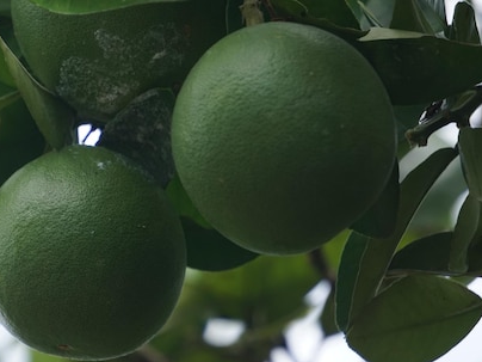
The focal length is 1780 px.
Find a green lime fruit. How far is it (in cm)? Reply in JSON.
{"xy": [282, 136], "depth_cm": 67.4}
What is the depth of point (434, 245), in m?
0.807
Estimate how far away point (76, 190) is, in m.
0.738
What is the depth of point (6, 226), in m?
0.740
